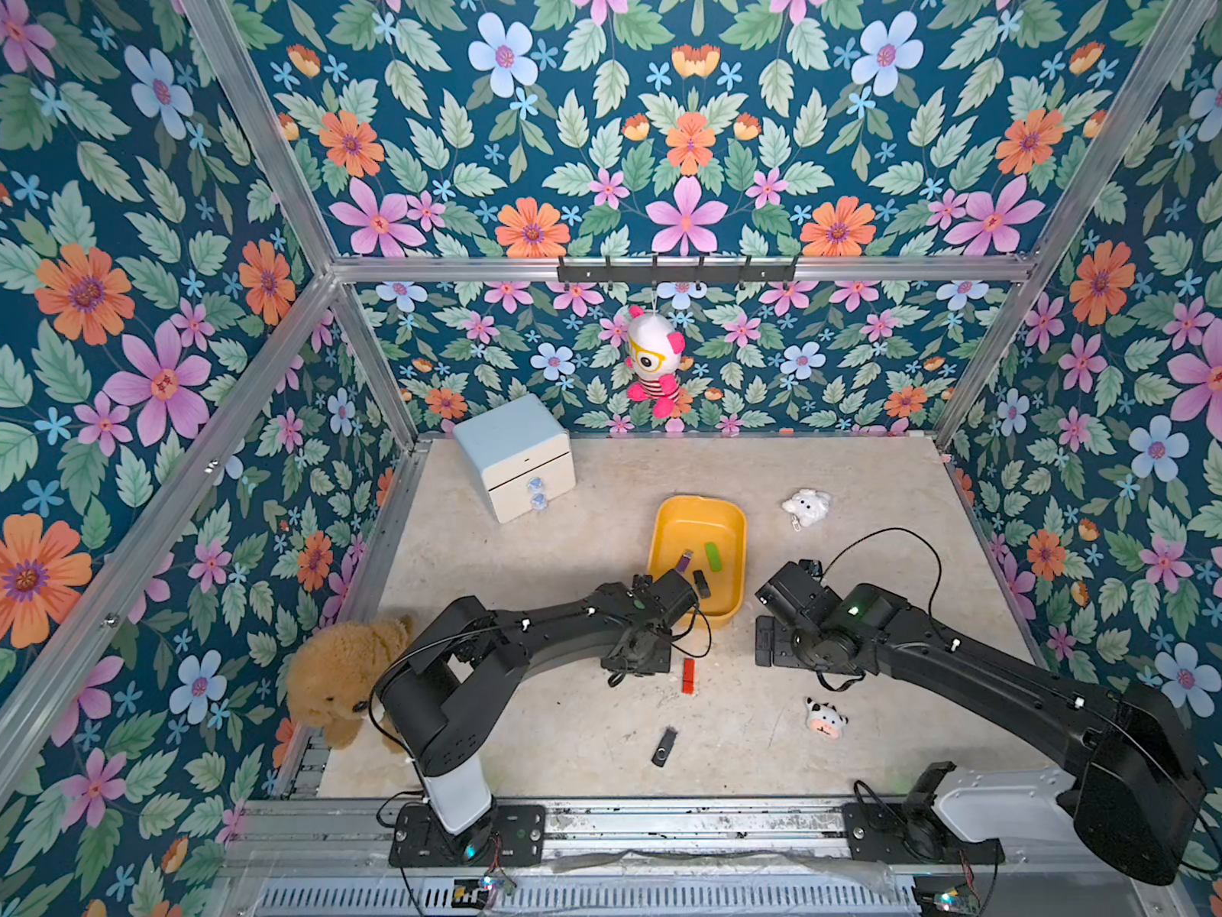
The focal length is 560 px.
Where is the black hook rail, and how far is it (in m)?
(608, 273), 0.936 m
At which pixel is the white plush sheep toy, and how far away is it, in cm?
(809, 508), 106.5 cm
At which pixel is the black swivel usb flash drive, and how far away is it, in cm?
(661, 755), 81.1 cm
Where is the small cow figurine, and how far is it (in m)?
(823, 717), 0.826 m
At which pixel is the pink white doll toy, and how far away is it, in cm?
(656, 345), 98.3 cm
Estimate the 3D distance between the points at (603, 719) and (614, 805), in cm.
11.7
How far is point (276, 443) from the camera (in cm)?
85.6
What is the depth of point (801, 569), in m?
0.656
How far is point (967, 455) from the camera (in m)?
1.184
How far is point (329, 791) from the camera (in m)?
0.801
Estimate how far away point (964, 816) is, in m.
0.608
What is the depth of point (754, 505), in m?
1.104
